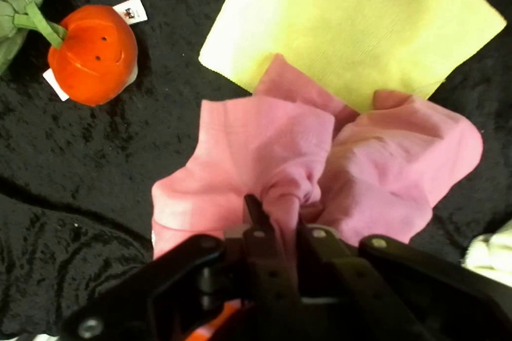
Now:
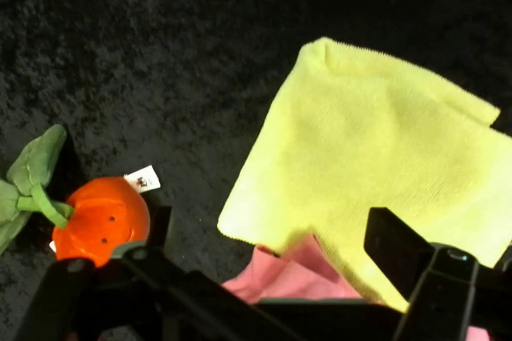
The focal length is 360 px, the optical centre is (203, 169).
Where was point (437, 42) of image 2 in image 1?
out of view
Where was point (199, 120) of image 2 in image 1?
out of view
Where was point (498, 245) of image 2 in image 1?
[433, 82]
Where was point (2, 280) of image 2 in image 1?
[0, 108]
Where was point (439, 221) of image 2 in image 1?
[389, 59]
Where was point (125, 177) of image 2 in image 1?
[113, 7]
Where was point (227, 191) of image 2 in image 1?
[209, 26]
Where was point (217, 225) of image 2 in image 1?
[198, 59]
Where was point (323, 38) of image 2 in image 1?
out of view
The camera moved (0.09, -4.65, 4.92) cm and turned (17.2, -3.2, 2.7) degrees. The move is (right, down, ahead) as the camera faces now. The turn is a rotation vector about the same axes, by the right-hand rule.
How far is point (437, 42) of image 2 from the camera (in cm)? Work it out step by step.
Match in image 1: out of view, so can't triangulate
Estimated depth ~ 25.8 cm
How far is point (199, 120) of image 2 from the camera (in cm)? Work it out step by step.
Match in image 1: out of view, so can't triangulate
Estimated depth ~ 30.2 cm
